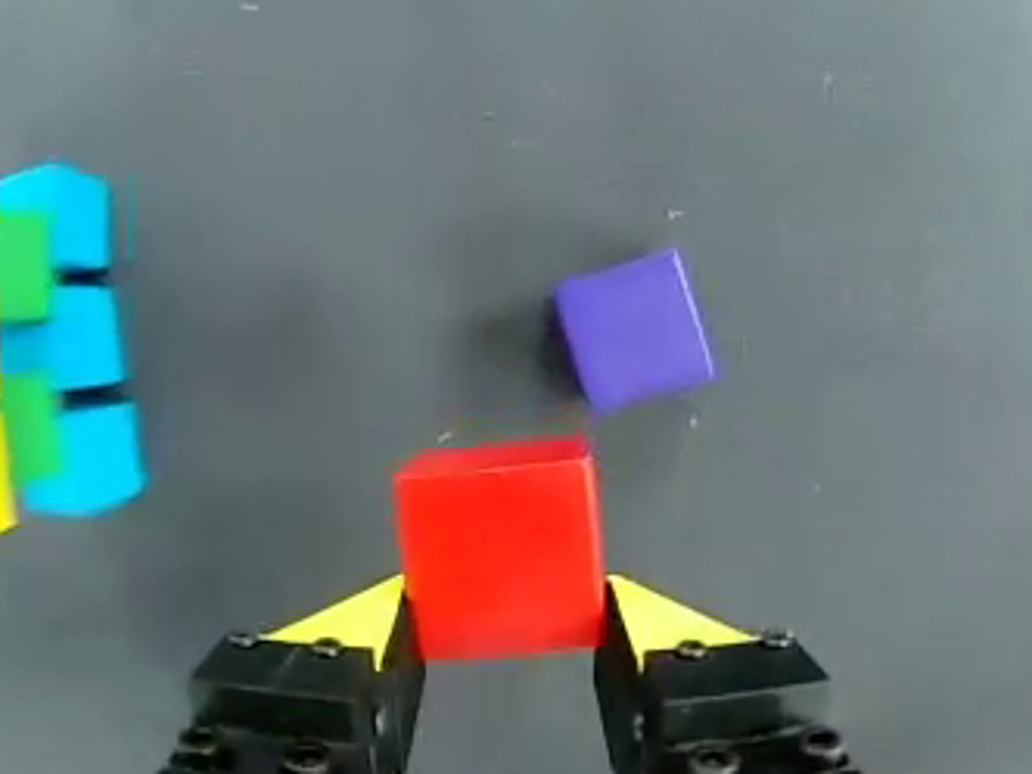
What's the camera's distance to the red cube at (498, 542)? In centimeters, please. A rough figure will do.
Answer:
~9 centimeters.
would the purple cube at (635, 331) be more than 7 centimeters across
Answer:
No.
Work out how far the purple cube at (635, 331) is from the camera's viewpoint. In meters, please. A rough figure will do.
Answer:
~0.14 meters.
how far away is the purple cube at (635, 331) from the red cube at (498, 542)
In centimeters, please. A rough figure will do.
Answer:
~6 centimeters.
